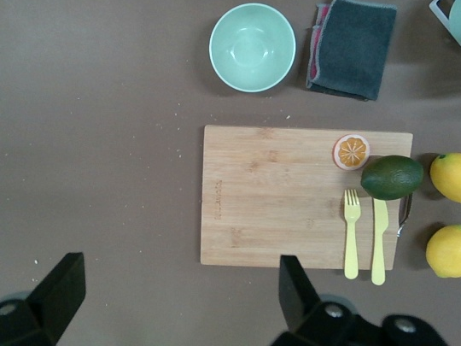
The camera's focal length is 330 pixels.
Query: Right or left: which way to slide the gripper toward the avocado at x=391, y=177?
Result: right
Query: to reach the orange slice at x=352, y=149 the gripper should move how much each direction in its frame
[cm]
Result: right: 24.1 centimetres, up: 0.8 centimetres and forward: 35.2 centimetres
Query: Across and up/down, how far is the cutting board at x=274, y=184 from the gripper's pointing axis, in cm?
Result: right: 12.3 centimetres and down: 5.0 centimetres
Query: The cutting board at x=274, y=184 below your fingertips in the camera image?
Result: no
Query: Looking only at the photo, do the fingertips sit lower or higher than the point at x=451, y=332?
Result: higher
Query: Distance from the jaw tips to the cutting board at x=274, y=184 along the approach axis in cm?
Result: 36.6 centimetres
